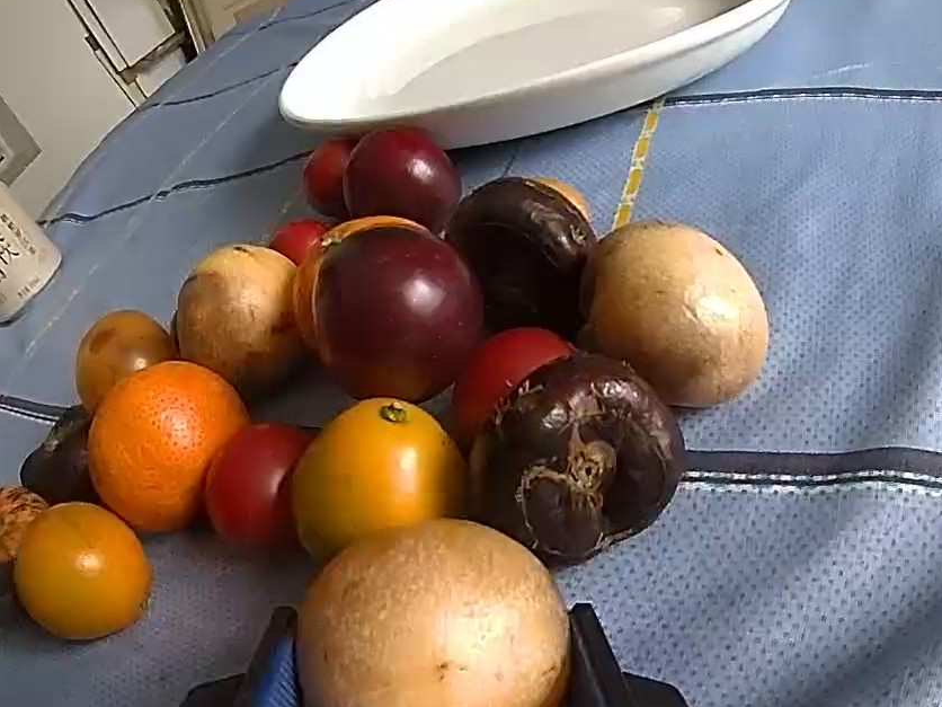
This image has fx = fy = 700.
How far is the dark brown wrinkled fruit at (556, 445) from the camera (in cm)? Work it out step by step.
Physical span ≈ 3.6 cm
Edge pixels: (504, 400), (648, 524)
Span in the image = √((648 − 504)² + (524 − 400)²) = 190 px
Depth = focal length × physical span ÷ span in the image = 700 × 3.6 ÷ 190 = 13.3 cm
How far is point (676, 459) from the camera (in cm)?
12.6
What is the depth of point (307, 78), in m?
0.319
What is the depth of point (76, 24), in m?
1.212
